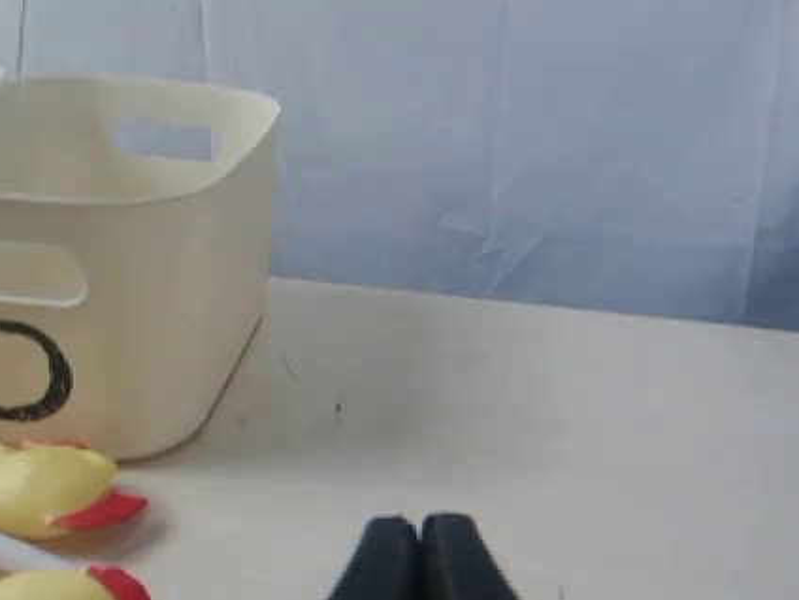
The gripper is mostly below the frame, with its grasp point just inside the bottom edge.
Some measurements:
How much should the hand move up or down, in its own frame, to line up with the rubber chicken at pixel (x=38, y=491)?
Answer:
down by 13.9 centimeters
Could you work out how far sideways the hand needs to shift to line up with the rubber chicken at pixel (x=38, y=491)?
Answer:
left by 16.5 centimeters
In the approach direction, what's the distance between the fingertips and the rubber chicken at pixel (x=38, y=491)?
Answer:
approximately 26.5 centimeters
